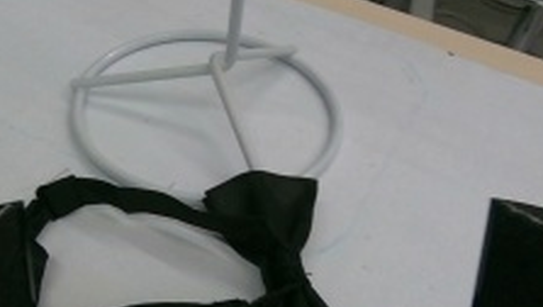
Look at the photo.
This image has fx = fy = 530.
How far is the spot at pixel <157, 254> from me, looking through this camera (cm)? Just the number.
Answer: 20.2
The spot at pixel <157, 254> is how far from the spot at pixel <222, 298> (cm)? Just the number.
Answer: 3.2
how far away is the spot at pixel <300, 57> from the camera in this shot
I need it in cm. Just the number.
Answer: 31.8
Which of the spot at pixel <222, 298> and the spot at pixel <476, 10> is the camera farther from?
Answer: spot at pixel <476, 10>
farther from camera: the spot at pixel <514, 244> than the spot at pixel <514, 147>?
Answer: No.
What's the depth of the spot at pixel <402, 232> in this frame (cm)? Just the number.
Answer: 23.0
Using depth, how far is the spot at pixel <300, 57> from the spot at pixel <514, 244> (cm)? Just the number.
Answer: 23.6
distance the spot at pixel <514, 147> and the spot at pixel <476, 10>
I need it in cm. Just the number.
Answer: 172.7
